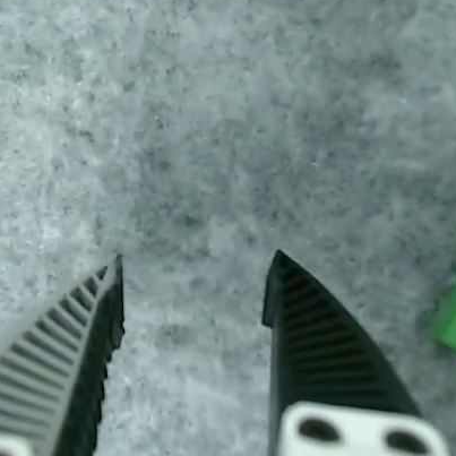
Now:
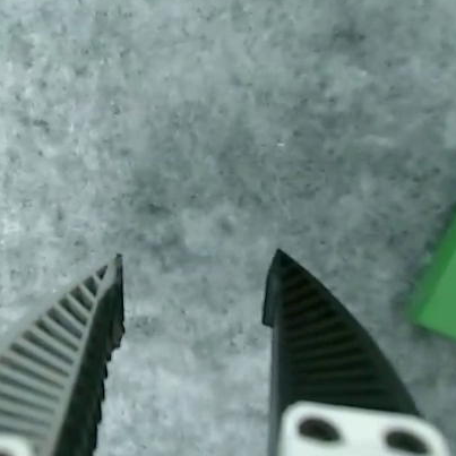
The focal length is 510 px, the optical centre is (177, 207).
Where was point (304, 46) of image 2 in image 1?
[343, 72]
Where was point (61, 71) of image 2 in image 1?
[109, 86]
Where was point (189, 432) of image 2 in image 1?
[214, 440]
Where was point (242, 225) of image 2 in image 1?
[274, 240]
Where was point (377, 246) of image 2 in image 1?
[404, 265]
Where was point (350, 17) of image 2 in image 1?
[387, 46]
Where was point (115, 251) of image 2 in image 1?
[151, 260]
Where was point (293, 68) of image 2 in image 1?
[331, 92]
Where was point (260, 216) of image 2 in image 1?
[293, 232]
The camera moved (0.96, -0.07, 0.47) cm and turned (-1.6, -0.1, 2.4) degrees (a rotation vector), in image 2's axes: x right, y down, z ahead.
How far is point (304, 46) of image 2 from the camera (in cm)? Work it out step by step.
Match in image 1: (343, 72)
Lens distortion: small
Without the rotation = (343, 72) rotated by (1.6, 0.1, -2.4) degrees = (339, 50)
Shift in x = 339 - 304 = 35 px
Pixels from centre = 339 - 177 = 162 px
Depth = (focal length × move right - pixels from centre × move ahead) / shift = (510 × 0.96 - 162 × 0.47) / 35 = (489.6 - 76.14) / 35 = 413.46 / 35 = 11.8 cm
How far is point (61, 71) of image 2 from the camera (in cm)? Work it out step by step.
Match in image 1: (109, 86)
Lens distortion: small
Without the rotation = (109, 86) rotated by (1.6, 0.1, -2.4) degrees = (104, 74)
Shift in x = 104 - 61 = 43 px
Pixels from centre = 104 - 177 = -73 px
Depth = (focal length × move right - pixels from centre × move ahead) / shift = (510 × 0.96 - (-73) × 0.47) / 43 = (489.6 - (-34.31)) / 43 = 523.91 / 43 = 12.2 cm
